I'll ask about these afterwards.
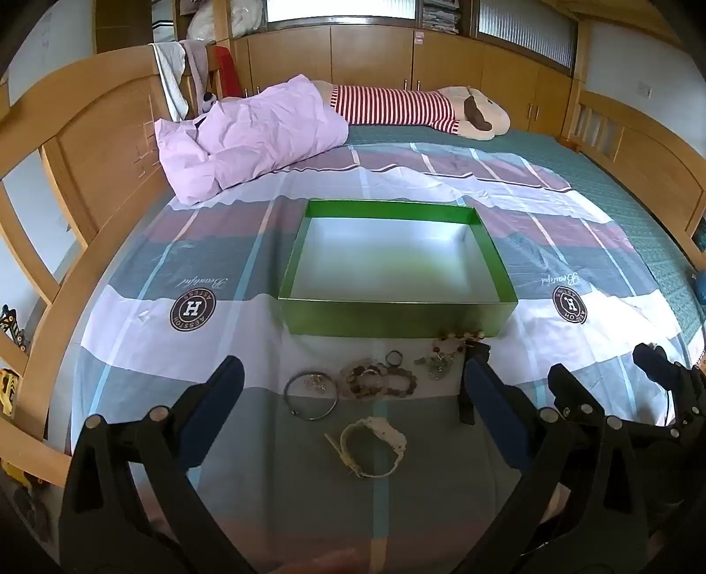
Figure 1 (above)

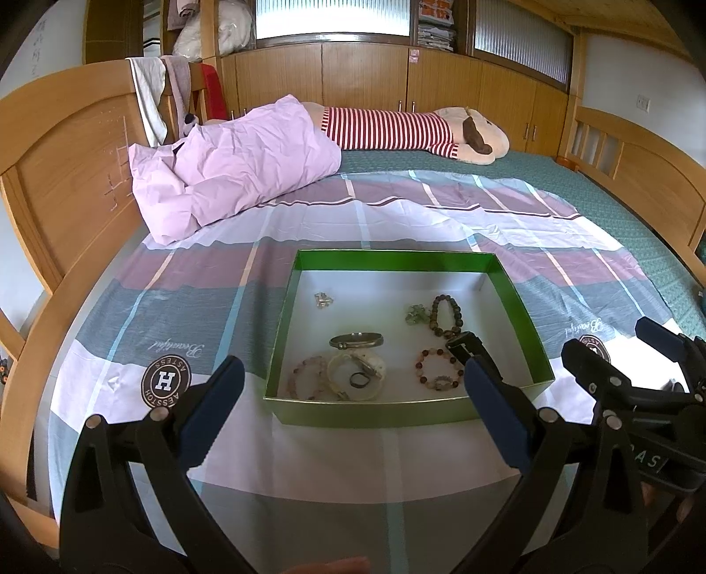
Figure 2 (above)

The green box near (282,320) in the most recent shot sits 27 cm from the camera.
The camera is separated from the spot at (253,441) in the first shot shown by 24 cm.
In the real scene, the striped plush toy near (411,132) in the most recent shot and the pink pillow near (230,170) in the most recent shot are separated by 71 cm, point to point.
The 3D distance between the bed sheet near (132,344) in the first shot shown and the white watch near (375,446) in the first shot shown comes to 37 cm.
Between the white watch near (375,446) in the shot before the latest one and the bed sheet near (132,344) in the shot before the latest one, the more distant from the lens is the bed sheet.
